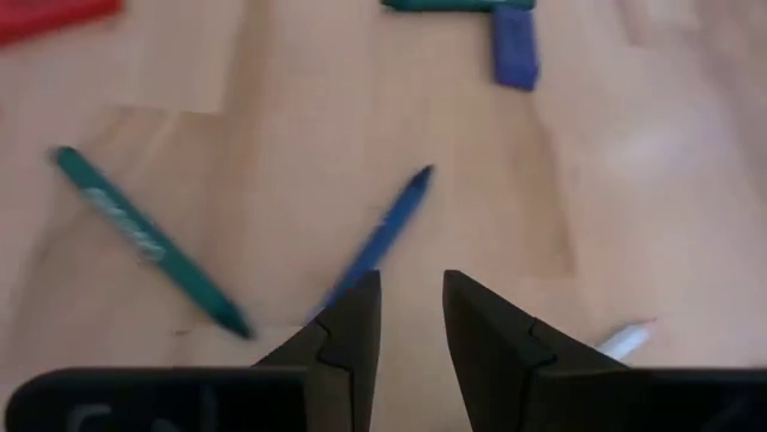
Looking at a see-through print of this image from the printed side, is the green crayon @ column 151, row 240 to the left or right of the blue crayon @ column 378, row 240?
Left
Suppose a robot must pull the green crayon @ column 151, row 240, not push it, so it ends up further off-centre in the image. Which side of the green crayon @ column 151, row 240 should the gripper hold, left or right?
Left
